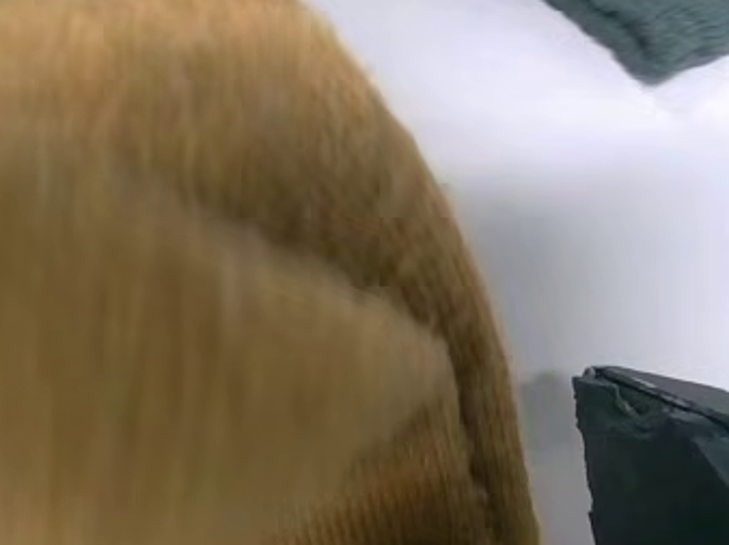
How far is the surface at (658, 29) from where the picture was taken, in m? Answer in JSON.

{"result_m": 0.154}

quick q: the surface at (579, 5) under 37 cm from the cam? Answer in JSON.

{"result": true}

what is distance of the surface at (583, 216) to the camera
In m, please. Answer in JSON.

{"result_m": 0.134}

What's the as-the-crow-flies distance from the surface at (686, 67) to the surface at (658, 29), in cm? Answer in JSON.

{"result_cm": 0.8}

